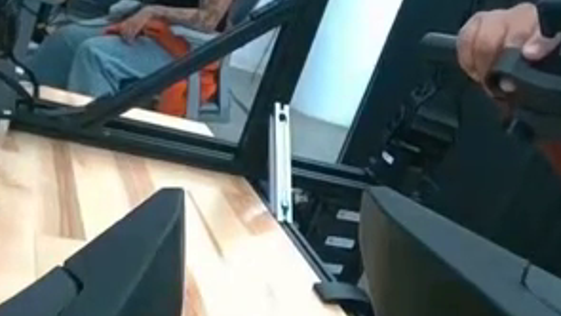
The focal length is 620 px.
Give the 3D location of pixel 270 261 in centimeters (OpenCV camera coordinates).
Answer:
(-1.1, 9.8, 59.7)

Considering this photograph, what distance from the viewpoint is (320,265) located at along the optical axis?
24.41 inches

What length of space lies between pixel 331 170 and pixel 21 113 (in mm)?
415

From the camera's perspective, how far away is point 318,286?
0.574 metres

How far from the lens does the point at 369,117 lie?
299.9cm

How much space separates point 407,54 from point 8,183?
2499 mm

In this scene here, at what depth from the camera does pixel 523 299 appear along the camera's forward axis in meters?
0.069

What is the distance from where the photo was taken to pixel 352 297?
568 mm

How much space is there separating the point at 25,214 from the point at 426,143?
1.769 feet

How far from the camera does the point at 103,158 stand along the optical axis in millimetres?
669

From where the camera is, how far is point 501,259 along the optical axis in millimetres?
79

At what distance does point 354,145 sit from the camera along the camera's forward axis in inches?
120.32

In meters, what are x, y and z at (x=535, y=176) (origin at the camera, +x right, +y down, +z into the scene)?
(0.900, 0.059, 2.297)

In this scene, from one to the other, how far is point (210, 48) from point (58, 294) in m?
0.642

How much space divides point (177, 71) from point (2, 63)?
19.4cm

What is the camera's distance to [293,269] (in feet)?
1.975

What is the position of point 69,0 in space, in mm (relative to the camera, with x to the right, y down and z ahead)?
(-659, -488, 1836)
